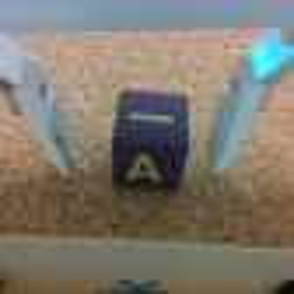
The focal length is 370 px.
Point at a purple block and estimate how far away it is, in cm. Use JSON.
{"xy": [152, 148], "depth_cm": 16.7}
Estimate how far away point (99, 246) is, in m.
0.182
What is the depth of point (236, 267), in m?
0.203
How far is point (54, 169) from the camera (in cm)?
19.5
